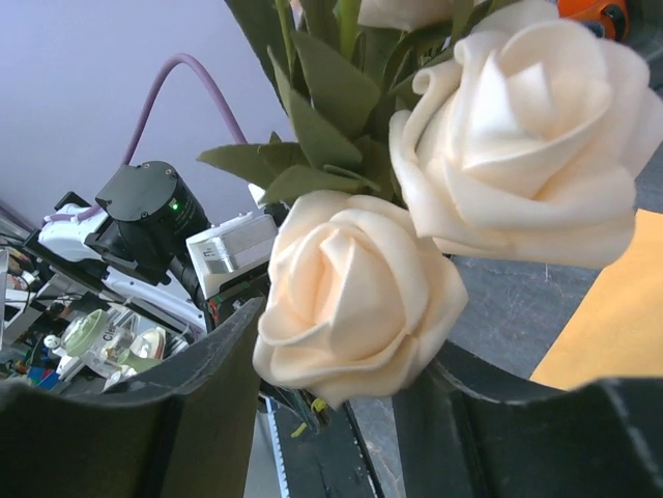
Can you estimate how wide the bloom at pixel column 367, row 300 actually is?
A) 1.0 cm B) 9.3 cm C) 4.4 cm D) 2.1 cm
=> C
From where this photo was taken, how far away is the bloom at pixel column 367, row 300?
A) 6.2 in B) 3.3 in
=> B
